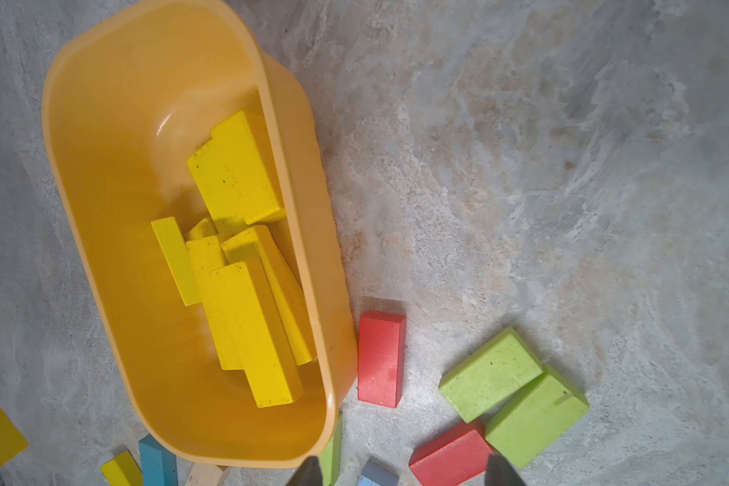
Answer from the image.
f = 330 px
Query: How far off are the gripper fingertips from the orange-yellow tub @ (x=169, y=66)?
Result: Roughly 25.2 cm.
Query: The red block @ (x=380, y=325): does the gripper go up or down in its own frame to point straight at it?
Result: Down.
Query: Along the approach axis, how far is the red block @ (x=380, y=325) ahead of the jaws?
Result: Roughly 12.0 cm.
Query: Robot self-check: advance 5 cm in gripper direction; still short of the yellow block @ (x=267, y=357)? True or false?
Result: True.
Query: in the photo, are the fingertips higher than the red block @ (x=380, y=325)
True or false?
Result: False.
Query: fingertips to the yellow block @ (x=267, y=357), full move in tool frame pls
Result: Left 9.1 cm / down 4.9 cm / forward 10.3 cm.
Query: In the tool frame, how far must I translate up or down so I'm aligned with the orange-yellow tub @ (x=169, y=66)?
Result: Up 10.7 cm.
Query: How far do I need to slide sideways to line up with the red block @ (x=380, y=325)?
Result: Left 1.9 cm.
